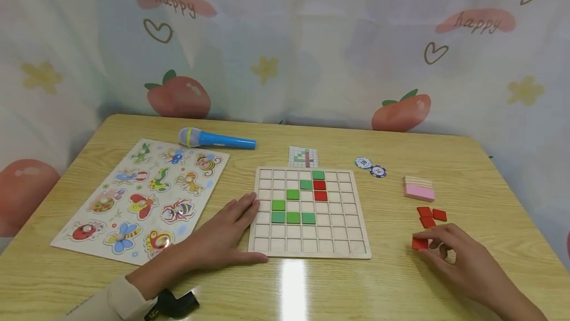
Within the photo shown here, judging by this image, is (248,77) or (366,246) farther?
(248,77)

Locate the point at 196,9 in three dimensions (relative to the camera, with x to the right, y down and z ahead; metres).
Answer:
(-0.163, -0.307, 0.483)

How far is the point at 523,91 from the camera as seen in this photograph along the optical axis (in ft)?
1.92

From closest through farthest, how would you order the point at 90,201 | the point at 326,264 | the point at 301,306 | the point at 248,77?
the point at 301,306
the point at 326,264
the point at 90,201
the point at 248,77

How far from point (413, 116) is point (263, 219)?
1.730ft

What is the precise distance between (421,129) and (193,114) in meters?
0.65

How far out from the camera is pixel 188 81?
0.65 metres

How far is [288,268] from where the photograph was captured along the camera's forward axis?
0.44 metres

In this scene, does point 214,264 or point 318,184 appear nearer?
point 214,264

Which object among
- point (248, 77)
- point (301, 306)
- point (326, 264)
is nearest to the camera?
point (301, 306)

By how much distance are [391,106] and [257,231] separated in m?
0.50

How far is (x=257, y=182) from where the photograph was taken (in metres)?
0.56

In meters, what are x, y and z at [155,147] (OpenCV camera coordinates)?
(-0.304, -0.033, 0.608)

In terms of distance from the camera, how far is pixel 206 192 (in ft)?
1.74

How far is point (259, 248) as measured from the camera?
458mm

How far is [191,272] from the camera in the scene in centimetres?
39.8

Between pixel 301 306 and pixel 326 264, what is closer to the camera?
pixel 301 306

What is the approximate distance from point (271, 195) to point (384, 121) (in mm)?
414

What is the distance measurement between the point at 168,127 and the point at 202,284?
45.1 centimetres

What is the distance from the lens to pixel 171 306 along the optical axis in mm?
376

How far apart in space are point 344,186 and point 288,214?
14.9cm

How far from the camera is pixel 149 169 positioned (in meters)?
0.56

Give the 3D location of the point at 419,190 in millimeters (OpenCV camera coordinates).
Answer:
(292, 72, 565)
